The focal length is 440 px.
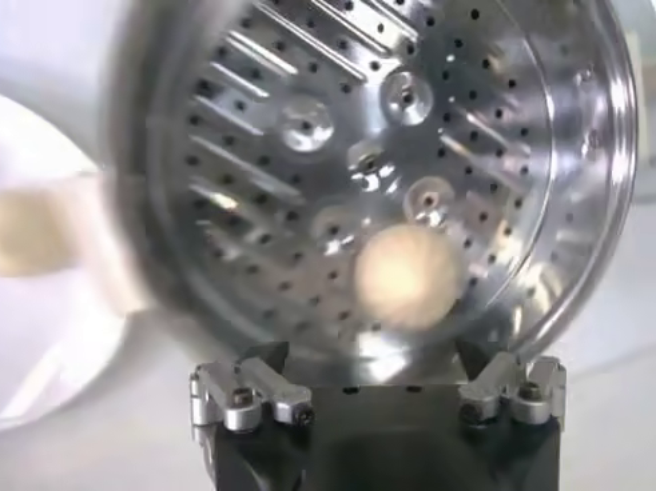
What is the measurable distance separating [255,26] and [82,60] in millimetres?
215

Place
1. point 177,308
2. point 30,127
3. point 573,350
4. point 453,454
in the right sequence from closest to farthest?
point 453,454 → point 177,308 → point 30,127 → point 573,350

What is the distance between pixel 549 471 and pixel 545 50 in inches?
10.12

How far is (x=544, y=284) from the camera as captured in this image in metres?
0.284

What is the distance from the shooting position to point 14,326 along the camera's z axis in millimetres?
437

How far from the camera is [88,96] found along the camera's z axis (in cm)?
41.2

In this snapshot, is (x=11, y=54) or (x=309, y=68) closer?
(x=309, y=68)

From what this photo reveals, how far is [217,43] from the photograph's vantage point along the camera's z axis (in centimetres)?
27.9

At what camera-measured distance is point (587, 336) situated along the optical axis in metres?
0.526

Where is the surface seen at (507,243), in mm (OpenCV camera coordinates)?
(135, -1, 320)

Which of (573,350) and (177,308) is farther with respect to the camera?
(573,350)

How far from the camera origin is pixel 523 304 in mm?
289

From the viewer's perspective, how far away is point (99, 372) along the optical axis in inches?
17.94

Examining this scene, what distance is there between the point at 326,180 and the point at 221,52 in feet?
0.336

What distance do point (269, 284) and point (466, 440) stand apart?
0.658 feet

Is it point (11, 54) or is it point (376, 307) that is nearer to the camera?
point (376, 307)

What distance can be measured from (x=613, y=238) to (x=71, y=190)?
0.311 metres

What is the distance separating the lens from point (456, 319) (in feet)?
1.009

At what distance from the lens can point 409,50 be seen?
293 millimetres

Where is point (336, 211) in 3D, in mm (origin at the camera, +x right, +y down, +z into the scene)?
(6, -23, 306)

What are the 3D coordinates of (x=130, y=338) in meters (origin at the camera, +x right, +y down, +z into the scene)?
(-0.197, 0.093, 0.455)

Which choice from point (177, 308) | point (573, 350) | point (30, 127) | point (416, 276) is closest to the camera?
point (177, 308)

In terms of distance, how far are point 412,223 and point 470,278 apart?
0.061 m
